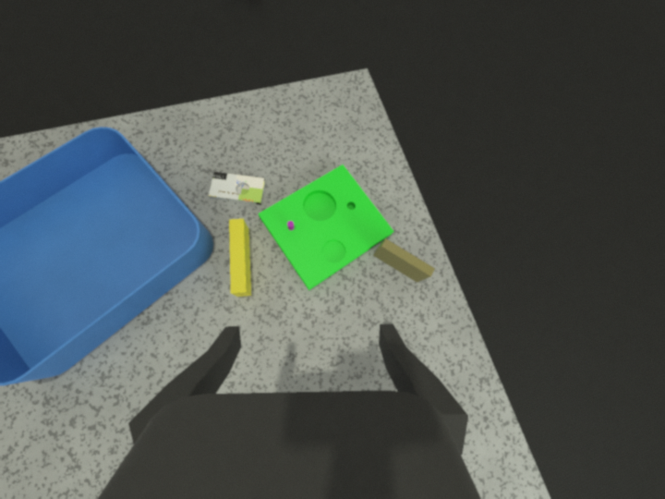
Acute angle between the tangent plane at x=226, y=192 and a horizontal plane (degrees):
1 degree
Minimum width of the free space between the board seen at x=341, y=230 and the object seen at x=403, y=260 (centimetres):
0.5 centimetres
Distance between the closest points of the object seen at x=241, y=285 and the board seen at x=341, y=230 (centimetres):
2.2 centimetres
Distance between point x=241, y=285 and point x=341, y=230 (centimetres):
15.8 centimetres
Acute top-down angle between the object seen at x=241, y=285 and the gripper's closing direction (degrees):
85 degrees
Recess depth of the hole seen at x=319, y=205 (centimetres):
1.1 centimetres
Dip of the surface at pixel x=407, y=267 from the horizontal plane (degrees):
89 degrees
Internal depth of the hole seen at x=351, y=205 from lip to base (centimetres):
1.2 centimetres
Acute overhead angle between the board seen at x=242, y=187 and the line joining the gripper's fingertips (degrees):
7 degrees
